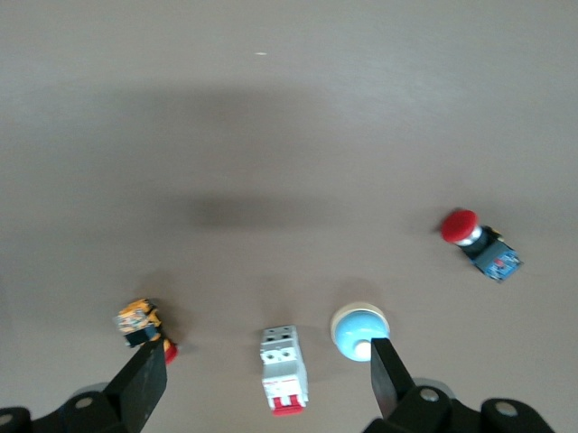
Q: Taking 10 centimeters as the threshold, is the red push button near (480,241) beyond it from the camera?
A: yes
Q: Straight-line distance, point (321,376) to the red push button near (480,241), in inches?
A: approx 9.7 inches
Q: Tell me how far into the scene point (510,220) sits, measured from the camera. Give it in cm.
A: The camera is 35.9 centimeters from point (510,220).
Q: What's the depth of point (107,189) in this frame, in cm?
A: I'd say 35.8 centimeters.
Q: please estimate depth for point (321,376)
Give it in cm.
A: The depth is 43.2 centimeters.
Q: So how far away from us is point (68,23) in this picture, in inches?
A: Depth: 12.1 inches.
